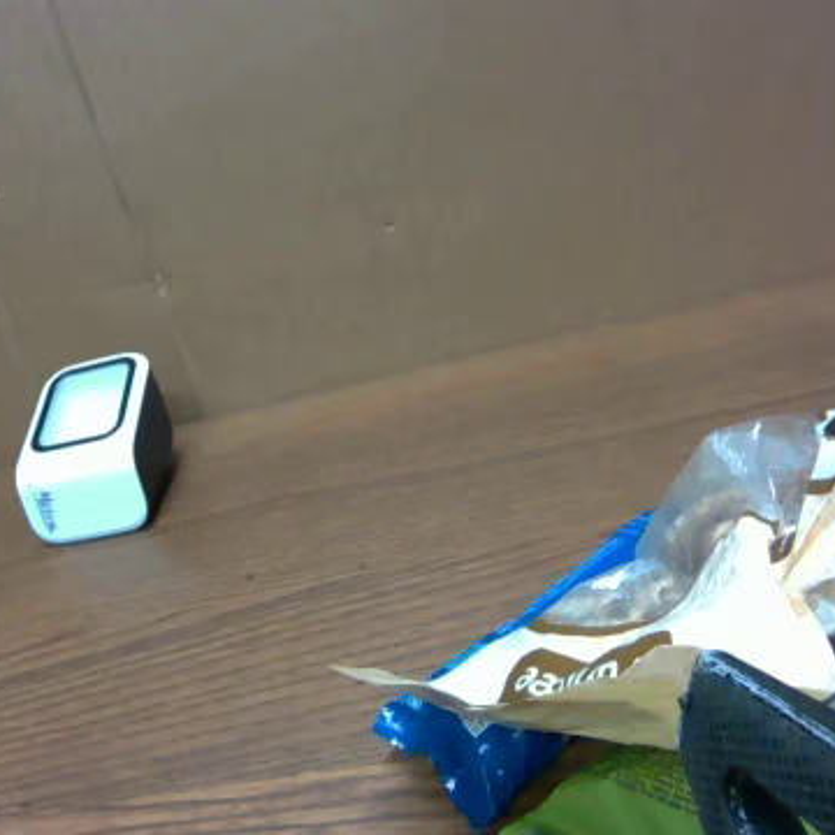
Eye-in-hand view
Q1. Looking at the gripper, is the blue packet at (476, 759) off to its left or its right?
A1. The blue packet at (476, 759) is positioned to the gripper's right.

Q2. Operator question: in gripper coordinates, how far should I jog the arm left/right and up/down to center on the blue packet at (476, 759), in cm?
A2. The sideways and vertical offset from the gripper's axis to the blue packet at (476, 759) is 5.3cm to the right and 13.6cm down.

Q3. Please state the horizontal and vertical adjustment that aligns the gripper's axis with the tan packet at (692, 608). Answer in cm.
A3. The in-plane displacement from the gripper axis to the tan packet at (692, 608) amounts to 10.1cm to the right and 6.0cm down.

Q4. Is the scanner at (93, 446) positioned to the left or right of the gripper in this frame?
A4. With the gripper as reference, the scanner at (93, 446) sits to the left.

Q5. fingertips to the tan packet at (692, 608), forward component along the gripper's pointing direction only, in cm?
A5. The along-axis distance from the fingertips to the tan packet at (692, 608) works out to 9.0cm.

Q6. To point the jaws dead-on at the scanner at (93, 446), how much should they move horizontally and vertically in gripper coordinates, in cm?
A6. Aligning the claw with the scanner at (93, 446) in the end effector's frame takes 15.2cm to the left and 16.2cm down.

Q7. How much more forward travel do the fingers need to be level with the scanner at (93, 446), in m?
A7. Only counting the approach direction, the scanner at (93, 446) is forward of the fingertip plane by 0.384m.

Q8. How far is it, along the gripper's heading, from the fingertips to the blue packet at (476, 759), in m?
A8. The blue packet at (476, 759) lies ahead of the gripper tips, along the gripper axis, by 0.107m.

